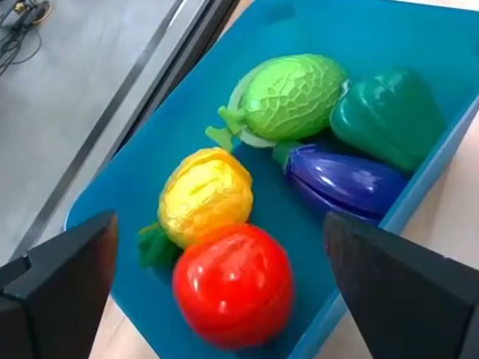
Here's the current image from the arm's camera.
Prompt: The arm sets a ruler down so it separates the red tomato near column 233, row 284 from the teal tupperware. Which side of the ruler is the red tomato near column 233, row 284 on in the image, left or right?
A: right B: left
Response: B

Prompt: From the camera's viewpoint, would 'go right of the yellow fruit near column 206, row 195' be a good hint for finding the green pepper near column 390, row 119?
A: yes B: no
Response: A

Prompt: If a horizontal line sweeps down the photo from its top edge, which would it touch first, the red tomato near column 233, row 284 or the green lettuce?
A: the red tomato B: the green lettuce
Response: B

Prompt: Suppose the yellow fruit near column 206, row 195 gets packed so it sits right over the purple eggplant. In the photo, does the yellow fruit near column 206, row 195 move left or right?
A: right B: left
Response: A

Prompt: Is a leftward move in the image the correct choice for getting from the green pepper near column 390, row 119 to the red tomato near column 233, row 284?
A: no B: yes
Response: B

Prompt: From the camera's point of view, which way should the gripper move to reach the purple eggplant, right or left?
A: right B: left
Response: A

